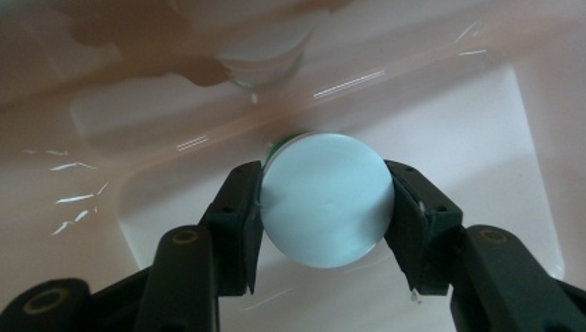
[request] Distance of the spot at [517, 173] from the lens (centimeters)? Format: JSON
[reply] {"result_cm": 15.5}
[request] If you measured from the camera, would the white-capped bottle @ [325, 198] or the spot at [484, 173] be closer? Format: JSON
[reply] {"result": "white-capped bottle @ [325, 198]"}
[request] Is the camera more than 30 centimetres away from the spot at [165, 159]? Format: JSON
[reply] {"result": false}
